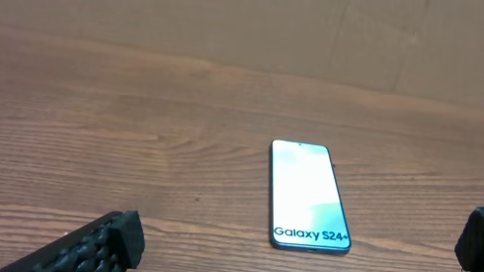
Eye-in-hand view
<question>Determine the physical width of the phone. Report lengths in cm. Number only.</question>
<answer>7.4</answer>
